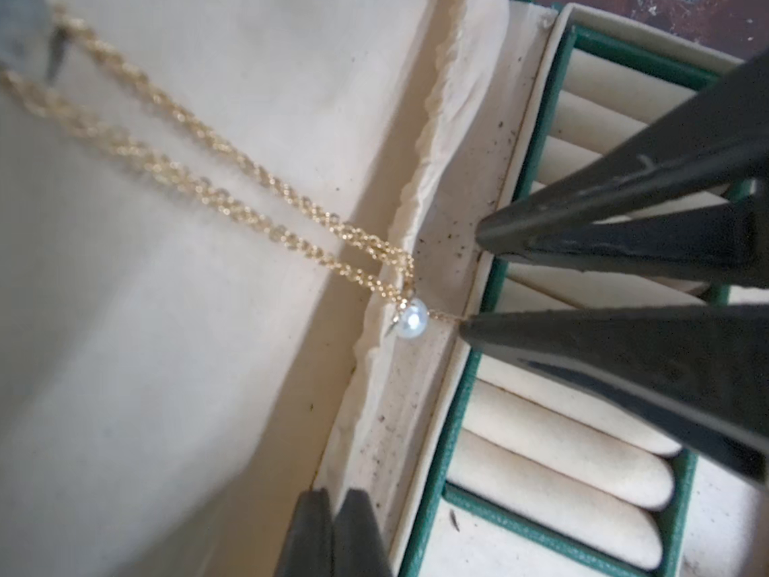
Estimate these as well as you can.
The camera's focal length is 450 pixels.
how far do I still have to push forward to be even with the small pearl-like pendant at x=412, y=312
Approx. 4.3 centimetres.

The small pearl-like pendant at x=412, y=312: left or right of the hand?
Right, as far as I can tell.

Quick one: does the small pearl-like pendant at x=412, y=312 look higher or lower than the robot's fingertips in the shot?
In the shot, the small pearl-like pendant at x=412, y=312 appears higher than the robot's fingertips.

